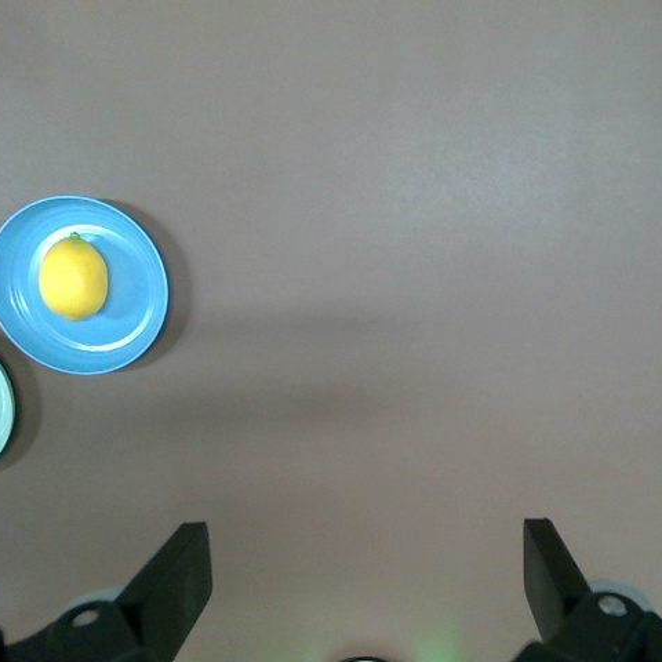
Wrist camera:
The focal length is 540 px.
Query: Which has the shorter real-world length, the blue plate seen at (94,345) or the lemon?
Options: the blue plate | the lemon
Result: the lemon
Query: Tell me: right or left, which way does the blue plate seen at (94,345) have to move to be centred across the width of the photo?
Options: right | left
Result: right
